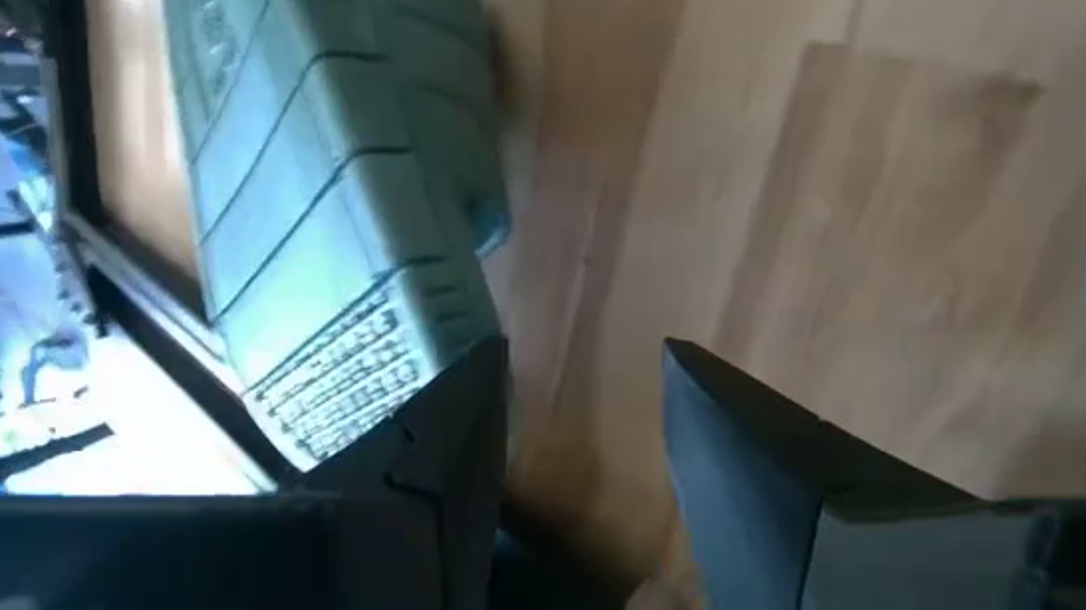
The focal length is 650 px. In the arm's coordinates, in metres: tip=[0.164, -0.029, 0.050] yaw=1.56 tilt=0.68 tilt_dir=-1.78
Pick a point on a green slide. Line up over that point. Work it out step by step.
Green slide: pixel (324, 175)
Spot straight below the gripper: (746, 287)
Gap right in the picture ~ -0.065 m
Gap up in the picture ~ 0.029 m
Picture right, in the arm's axes = (cos(yaw), sin(yaw)) = (cos(1.56), sin(1.56)) = (0.011, 1.000)
Picture up, in the arm's axes = (-sin(yaw), cos(yaw)) = (-1.000, 0.011)
Move = gap right * picture right + gap up * picture up = -0.065 * (0.011, 1.000) + 0.029 * (-1.000, 0.011) = (-0.030, -0.065) m
Target = tip + move = (0.164, -0.029) + (-0.030, -0.065) = (0.134, -0.094) m
Distance to move = sqrt((-0.030)**2 + (-0.065)**2) = 0.072 m
Lined up already (within 0.02 m)? 0.072 >= 0.02, so no
